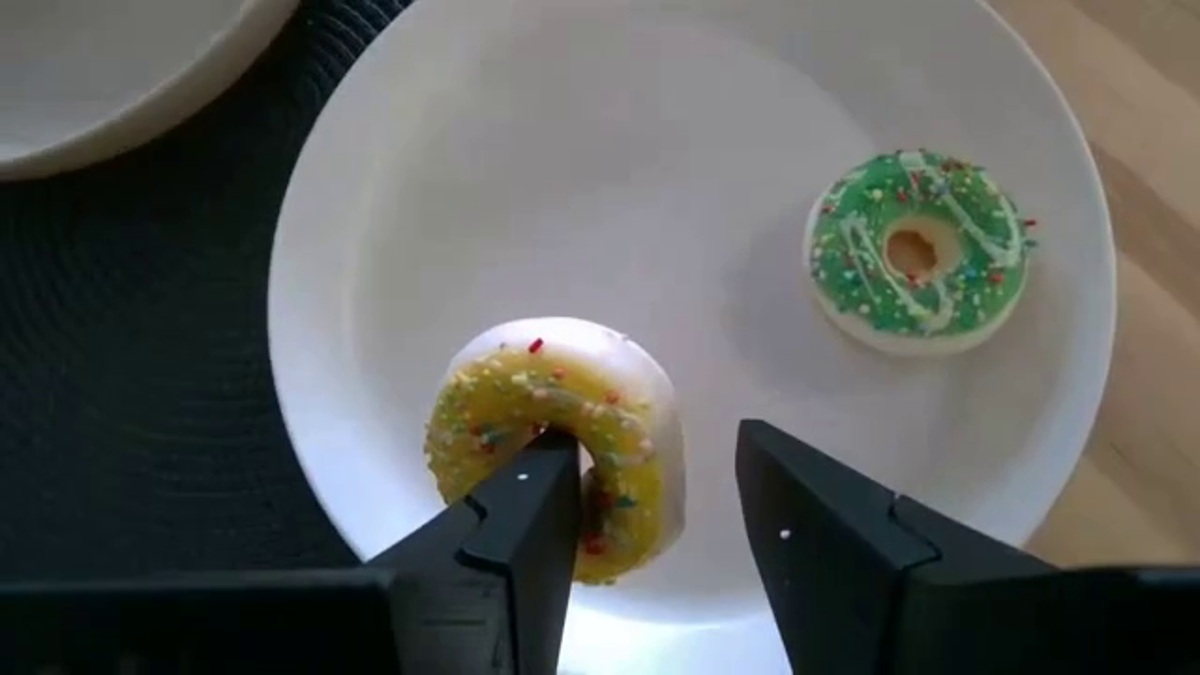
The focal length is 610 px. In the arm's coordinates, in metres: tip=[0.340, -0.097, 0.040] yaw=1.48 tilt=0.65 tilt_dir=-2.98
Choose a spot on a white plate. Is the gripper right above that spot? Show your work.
White plate: at (572, 156)
Spot straight below the gripper: (667, 444)
Offset right in the picture ≈ -0.029 m
Offset up in the picture ≈ 0.086 m
Picture right, in the arm's axes = (cos(yaw), sin(yaw)) = (cos(1.48), sin(1.48)) = (0.091, 0.996)
Picture up, in the arm's axes = (-sin(yaw), cos(yaw)) = (-0.996, 0.091)
Move = offset right × picture right + offset up × picture up = -0.029 × (0.091, 0.996) + 0.086 × (-0.996, 0.091) = (-0.088, -0.021) m
Target = tip + move = (0.340, -0.097) + (-0.088, -0.021) = (0.252, -0.118) m
Distance to move = √((-0.088)² + (-0.021)²) = 0.090 m
Lined up (within 0.02 m)? 0.090 ≥ 0.02, so no
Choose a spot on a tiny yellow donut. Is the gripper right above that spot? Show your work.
Tiny yellow donut: at (544, 374)
Spot straight below the gripper: (667, 444)
Offset right in the picture ≈ -0.017 m
Offset up in the picture ≈ 0.010 m
Picture right, in the arm's axes = (cos(yaw), sin(yaw)) = (cos(1.48), sin(1.48)) = (0.091, 0.996)
Picture up, in the arm's axes = (-sin(yaw), cos(yaw)) = (-0.996, 0.091)
Move = offset right × picture right + offset up × picture up = -0.017 × (0.091, 0.996) + 0.010 × (-0.996, 0.091) = (-0.012, -0.016) m
Target = tip + move = (0.340, -0.097) + (-0.012, -0.016) = (0.328, -0.113) m
Distance to move = √((-0.012)² + (-0.016)²) = 0.02000 m
Lined up (within 0.02 m)? 0.02000 ≥ 0.02, so no
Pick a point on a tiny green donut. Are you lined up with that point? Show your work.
Tiny green donut: at (919, 242)
Spot straight below the gripper: (667, 444)
Offset right in the picture ≈ 0.058 m
Offset up in the picture ≈ 0.049 m
Picture right, in the arm's axes = (cos(yaw), sin(yaw)) = (cos(1.48), sin(1.48)) = (0.091, 0.996)
Picture up, in the arm's axes = (-sin(yaw), cos(yaw)) = (-0.996, 0.091)
Move = offset right × picture right + offset up × picture up = 0.058 × (0.091, 0.996) + 0.049 × (-0.996, 0.091) = (-0.044, 0.062) m
Target = tip + move = (0.340, -0.097) + (-0.044, 0.062) = (0.296, -0.035) m
Distance to move = √((-0.044)² + 0.062²) = 0.076 m
Lined up (within 0.02 m)? 0.076 ≥ 0.02, so no
